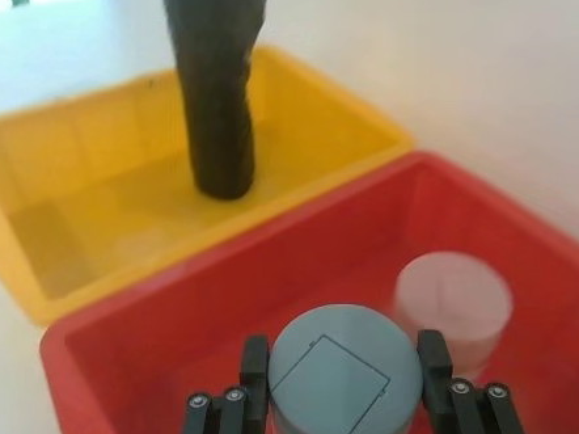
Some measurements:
Give the pixel coordinates of the red bin. (138,354)
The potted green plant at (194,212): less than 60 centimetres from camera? not found
Find a blue-lidded jar and give the pixel. (341,383)
What distance is the spot at pixel (566,45) from the camera at? [cm] Say it as you would aloud. thirty-one centimetres
